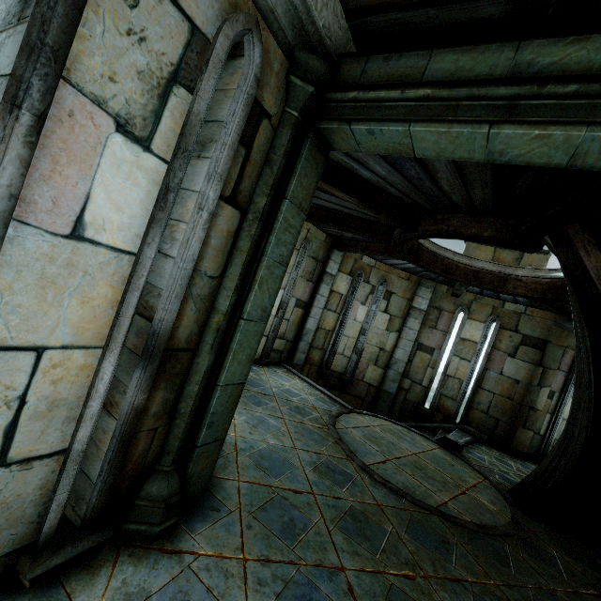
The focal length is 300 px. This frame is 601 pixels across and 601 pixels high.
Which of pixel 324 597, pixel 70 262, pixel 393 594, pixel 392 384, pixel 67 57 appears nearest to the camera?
pixel 67 57

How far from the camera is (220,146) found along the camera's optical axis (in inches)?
79.4

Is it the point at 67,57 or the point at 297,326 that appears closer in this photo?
the point at 67,57

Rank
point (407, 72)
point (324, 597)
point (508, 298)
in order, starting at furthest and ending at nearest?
point (508, 298), point (324, 597), point (407, 72)

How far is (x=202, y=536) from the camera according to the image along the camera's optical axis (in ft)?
8.30

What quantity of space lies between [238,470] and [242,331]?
6.42 feet

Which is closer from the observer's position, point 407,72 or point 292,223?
point 407,72

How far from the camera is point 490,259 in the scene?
9555 mm

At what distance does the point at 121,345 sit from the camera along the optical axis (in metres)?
1.86

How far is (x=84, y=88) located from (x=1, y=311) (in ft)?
3.51

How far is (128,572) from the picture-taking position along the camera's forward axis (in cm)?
206

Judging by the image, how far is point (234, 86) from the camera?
2004 millimetres

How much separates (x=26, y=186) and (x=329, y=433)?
5401mm

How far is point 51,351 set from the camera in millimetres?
1569

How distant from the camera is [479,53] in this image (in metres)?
1.95

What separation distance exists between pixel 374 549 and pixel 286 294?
6159mm

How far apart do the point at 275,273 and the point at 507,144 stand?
196 centimetres

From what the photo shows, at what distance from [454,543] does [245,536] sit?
8.82 ft

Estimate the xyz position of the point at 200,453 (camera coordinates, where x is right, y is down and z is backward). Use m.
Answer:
(-0.90, 1.37, -2.70)

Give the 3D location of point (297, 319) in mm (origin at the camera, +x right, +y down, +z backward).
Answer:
(-99, 577, -9008)

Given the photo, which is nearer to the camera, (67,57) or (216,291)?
(67,57)

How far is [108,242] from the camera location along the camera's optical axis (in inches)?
64.4

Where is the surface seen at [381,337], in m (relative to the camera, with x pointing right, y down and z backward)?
(2.76, 1.26, -10.22)
